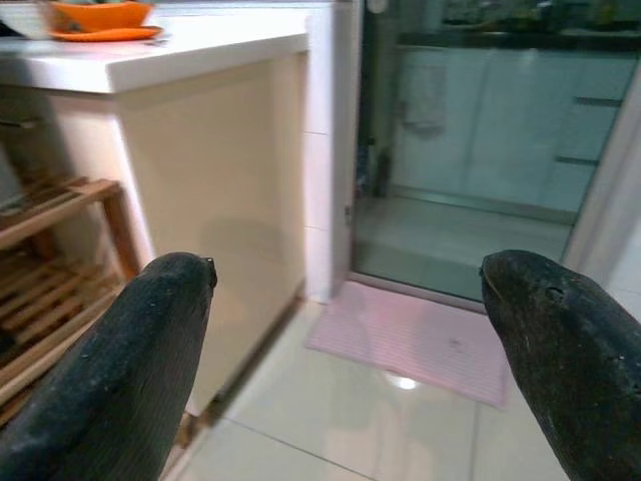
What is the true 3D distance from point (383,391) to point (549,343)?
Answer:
1092 mm
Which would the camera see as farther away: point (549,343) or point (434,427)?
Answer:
Point (434,427)
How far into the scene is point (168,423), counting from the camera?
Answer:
75 mm
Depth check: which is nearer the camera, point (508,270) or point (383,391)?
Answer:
Point (508,270)
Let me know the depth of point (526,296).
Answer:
81 mm
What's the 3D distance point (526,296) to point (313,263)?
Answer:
1202 mm
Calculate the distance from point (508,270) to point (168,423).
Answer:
75 mm
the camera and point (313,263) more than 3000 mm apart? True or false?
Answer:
False
